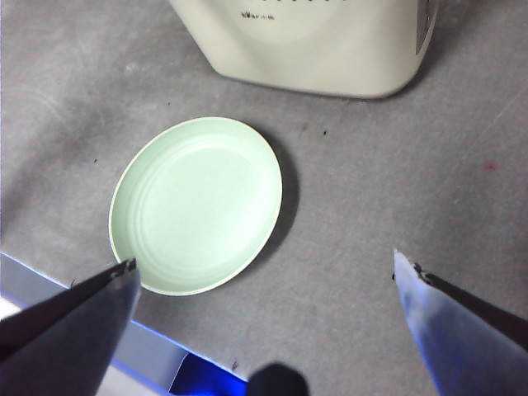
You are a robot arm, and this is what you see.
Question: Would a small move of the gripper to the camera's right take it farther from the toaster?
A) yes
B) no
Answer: B)

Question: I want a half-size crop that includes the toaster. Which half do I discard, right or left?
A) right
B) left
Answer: B)

